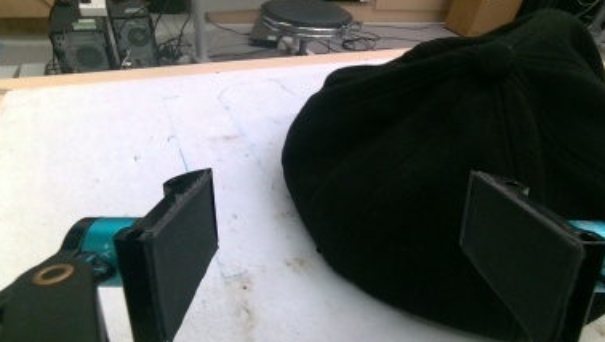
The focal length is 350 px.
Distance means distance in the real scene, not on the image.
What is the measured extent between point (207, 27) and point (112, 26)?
3.377 ft

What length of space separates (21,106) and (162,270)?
0.33m

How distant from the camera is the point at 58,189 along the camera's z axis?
233 mm

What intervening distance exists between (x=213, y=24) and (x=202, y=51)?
720 mm

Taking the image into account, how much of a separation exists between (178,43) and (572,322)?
6.757 ft

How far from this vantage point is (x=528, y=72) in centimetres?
17.5

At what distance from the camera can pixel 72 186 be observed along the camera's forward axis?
0.776 ft

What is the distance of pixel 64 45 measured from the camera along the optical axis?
1177 millimetres

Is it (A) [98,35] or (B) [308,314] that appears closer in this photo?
(B) [308,314]

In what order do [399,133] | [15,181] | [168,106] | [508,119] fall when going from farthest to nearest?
1. [168,106]
2. [15,181]
3. [399,133]
4. [508,119]

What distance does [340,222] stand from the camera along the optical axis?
0.642ft

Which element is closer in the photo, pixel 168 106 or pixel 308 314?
pixel 308 314

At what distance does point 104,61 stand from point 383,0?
2.24 metres

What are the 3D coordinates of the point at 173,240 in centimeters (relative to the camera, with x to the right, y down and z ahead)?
(-2.8, 1.5, 7.4)

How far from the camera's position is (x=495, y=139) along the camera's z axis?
0.555 feet

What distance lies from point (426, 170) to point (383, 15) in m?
3.00

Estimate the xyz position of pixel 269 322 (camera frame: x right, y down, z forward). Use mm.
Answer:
(-17, 78, 178)

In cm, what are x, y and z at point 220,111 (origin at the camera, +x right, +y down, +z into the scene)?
(-7.8, -5.6, 32.9)

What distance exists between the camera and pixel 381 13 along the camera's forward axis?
282.1 centimetres

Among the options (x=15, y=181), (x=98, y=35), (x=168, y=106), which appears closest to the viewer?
(x=15, y=181)

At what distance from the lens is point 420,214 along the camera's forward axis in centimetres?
17.3

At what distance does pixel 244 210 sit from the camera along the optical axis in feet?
0.77

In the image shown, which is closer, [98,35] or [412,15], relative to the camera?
[98,35]
